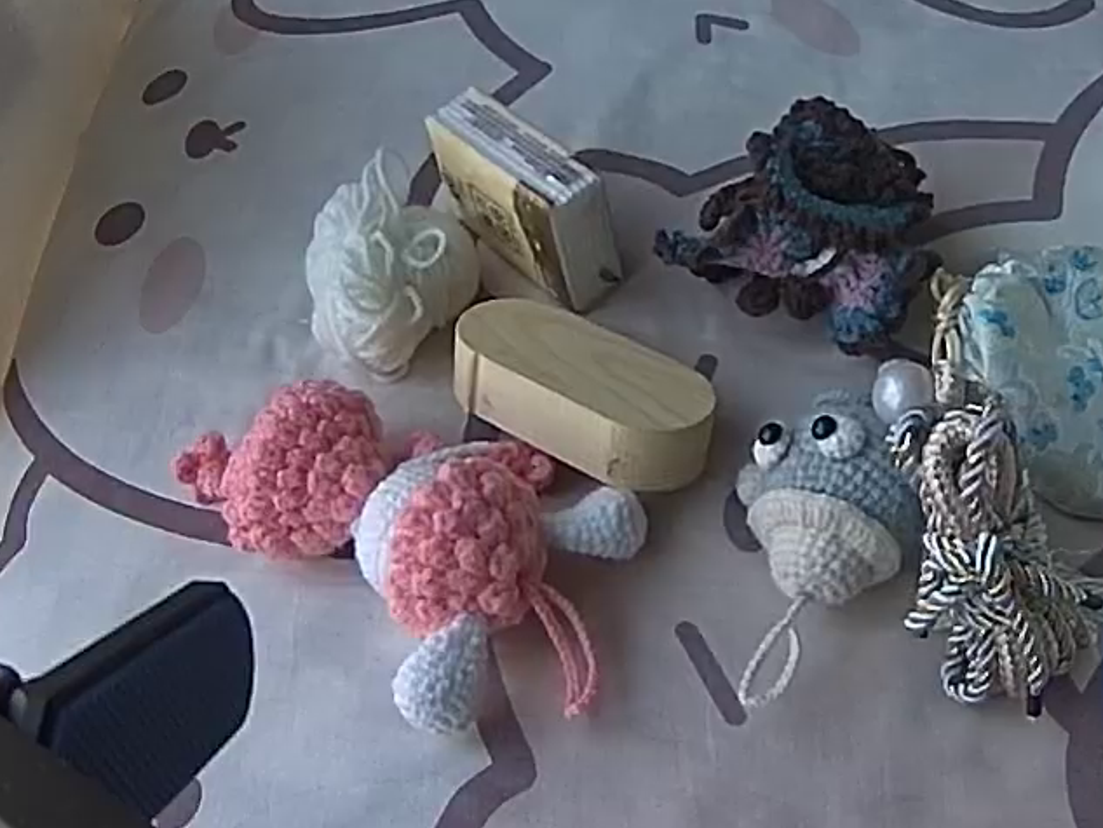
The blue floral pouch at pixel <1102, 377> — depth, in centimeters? approximately 39.1 cm
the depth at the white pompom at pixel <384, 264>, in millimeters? approximately 422 mm
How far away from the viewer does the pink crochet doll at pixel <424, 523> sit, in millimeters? approximately 351 mm
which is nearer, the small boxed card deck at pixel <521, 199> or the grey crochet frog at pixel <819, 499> the grey crochet frog
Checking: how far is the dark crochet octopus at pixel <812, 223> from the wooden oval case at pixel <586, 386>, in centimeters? approximately 8.7 cm
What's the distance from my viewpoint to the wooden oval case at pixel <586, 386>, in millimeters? approximately 398 mm
